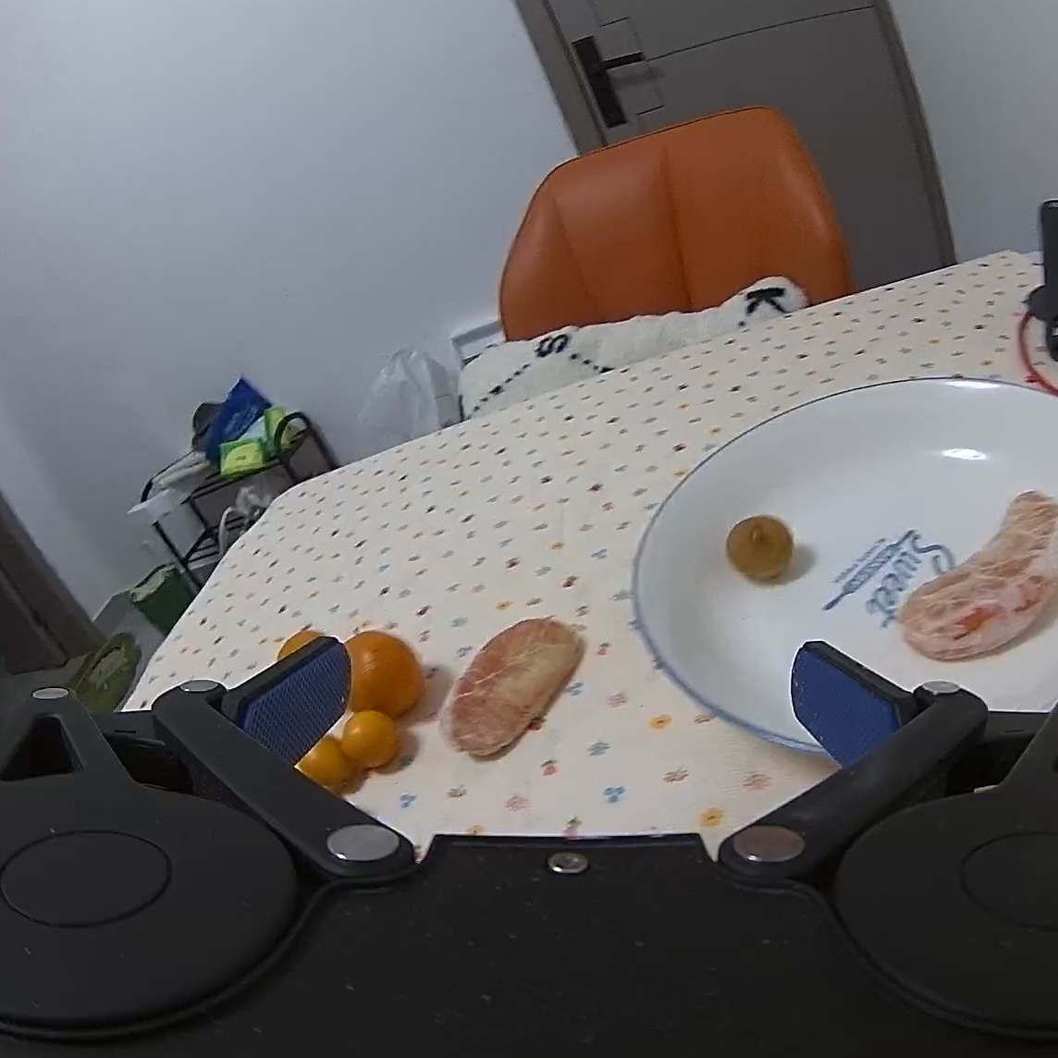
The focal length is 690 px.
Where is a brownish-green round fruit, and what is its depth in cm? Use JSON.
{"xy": [760, 542], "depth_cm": 27.0}
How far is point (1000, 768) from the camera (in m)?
0.074
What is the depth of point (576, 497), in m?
0.413
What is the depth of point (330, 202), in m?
1.665
